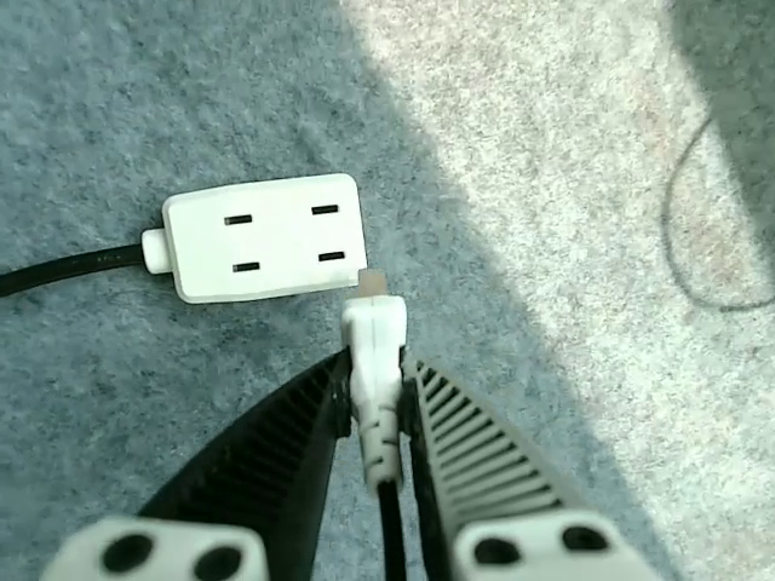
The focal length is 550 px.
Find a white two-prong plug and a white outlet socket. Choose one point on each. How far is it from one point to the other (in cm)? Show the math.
White two-prong plug: at (375, 344), depth ≈ 12.3 cm
White outlet socket: at (262, 236), depth ≈ 14.0 cm
Gap in the image plane ≈ 3.9 cm
Depth gap = 14.0 − 12.3 = 1.7 cm
Distance = √(gap in the image plane² + depth gap²) = √(3.9² + 1.7²) = 4.3 cm
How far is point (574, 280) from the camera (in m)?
0.194
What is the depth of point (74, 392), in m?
0.167
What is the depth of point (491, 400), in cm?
20.6
